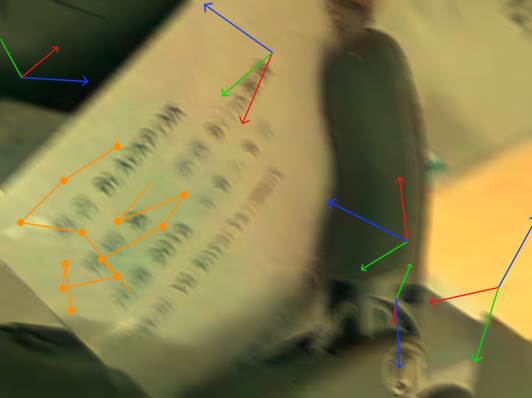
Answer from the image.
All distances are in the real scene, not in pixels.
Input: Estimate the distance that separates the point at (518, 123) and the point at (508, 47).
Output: 2.4 cm.
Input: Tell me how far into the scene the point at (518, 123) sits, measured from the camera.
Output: 17.5 cm.
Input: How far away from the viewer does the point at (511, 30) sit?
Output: 15.5 cm.
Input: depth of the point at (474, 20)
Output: 15.4 cm.
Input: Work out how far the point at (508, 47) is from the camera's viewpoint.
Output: 15.8 cm.
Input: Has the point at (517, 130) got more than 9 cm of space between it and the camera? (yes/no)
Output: Yes.
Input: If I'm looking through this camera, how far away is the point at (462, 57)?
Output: 16.1 cm.
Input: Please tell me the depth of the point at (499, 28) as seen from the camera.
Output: 15.5 cm.
